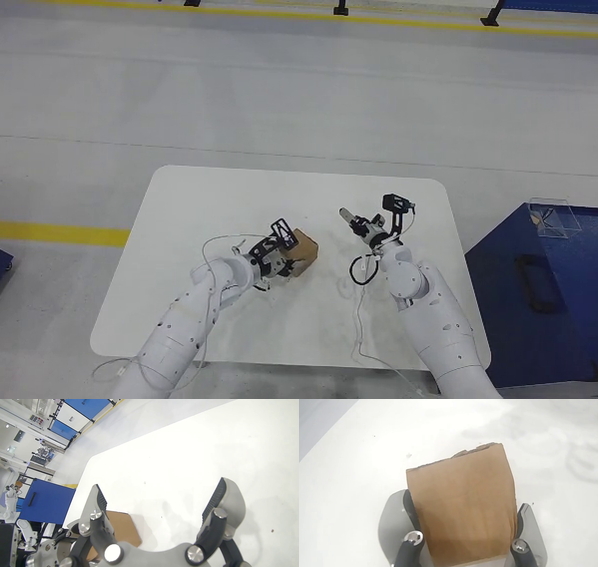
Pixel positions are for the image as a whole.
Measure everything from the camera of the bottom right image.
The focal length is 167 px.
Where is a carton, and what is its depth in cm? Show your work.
Location: (464, 507)
Edge pixels: (452, 456), (484, 560)
Span in the image = √((484 − 452)² + (560 − 456)²) = 109 px
Real span ≈ 7.8 cm
Depth = focal length × real span ÷ span in the image = 167 × 7.8 ÷ 109 = 12.0 cm
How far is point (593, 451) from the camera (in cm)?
20.5
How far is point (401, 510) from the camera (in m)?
0.100
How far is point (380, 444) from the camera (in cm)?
27.0
